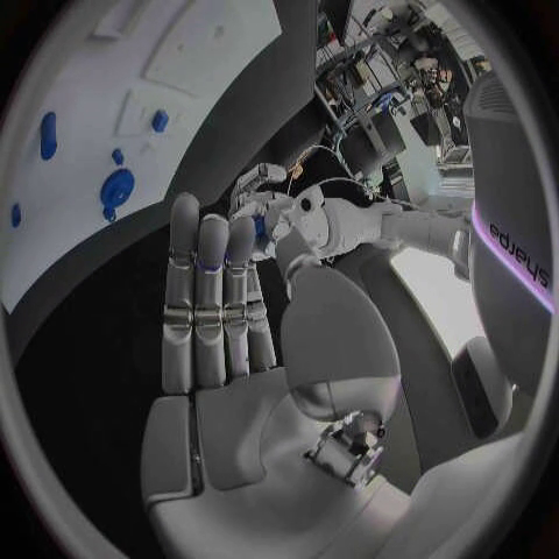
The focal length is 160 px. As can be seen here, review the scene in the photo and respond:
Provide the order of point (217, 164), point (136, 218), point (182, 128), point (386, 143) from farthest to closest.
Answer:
point (386, 143)
point (217, 164)
point (136, 218)
point (182, 128)

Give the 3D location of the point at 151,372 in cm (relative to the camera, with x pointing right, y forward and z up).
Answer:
(-47.4, 45.8, -28.7)

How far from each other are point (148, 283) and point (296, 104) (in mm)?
840

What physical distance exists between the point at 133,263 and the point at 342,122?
4.509 ft

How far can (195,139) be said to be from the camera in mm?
254

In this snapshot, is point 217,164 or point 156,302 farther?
point 156,302

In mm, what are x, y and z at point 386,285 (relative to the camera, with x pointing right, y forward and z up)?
(1749, 2130, -86)

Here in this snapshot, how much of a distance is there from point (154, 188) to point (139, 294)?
18.56 inches

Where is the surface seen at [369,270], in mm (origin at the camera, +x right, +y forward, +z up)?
(1643, 2454, 117)

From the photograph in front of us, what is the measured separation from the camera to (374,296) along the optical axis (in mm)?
2135

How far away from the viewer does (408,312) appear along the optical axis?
67.54 inches

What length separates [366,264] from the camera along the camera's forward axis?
2558 mm

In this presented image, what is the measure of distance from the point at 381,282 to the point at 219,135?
266.3 cm

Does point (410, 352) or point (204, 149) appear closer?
point (204, 149)

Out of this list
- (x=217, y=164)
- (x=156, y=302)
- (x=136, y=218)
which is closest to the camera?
(x=136, y=218)

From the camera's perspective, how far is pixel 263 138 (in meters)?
0.532

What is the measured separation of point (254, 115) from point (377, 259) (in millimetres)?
2878

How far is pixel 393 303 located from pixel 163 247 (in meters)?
2.635

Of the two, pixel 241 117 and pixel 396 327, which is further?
pixel 396 327

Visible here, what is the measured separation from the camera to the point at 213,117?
24.2 centimetres

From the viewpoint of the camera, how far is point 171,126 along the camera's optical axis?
17.3cm

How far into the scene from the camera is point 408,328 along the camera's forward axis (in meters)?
1.608

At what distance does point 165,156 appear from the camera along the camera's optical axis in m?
0.218
